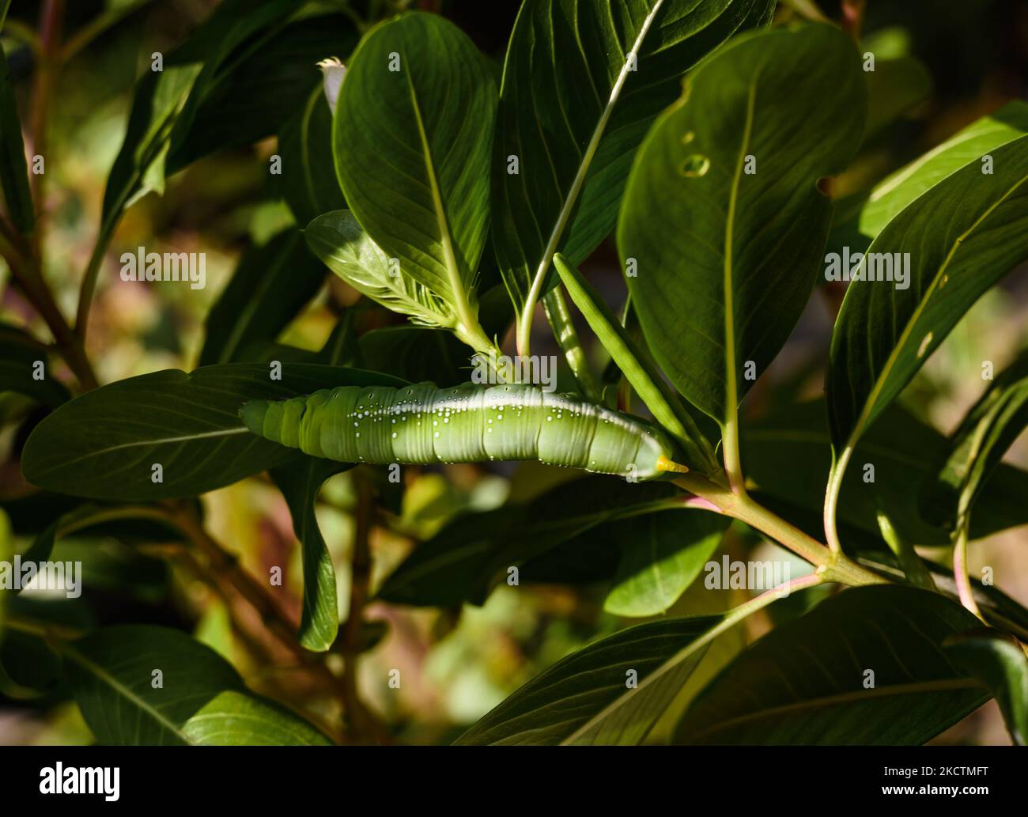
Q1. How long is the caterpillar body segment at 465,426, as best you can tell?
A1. About 6.2 centimetres

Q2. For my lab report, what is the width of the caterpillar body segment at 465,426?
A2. About 1.1 centimetres

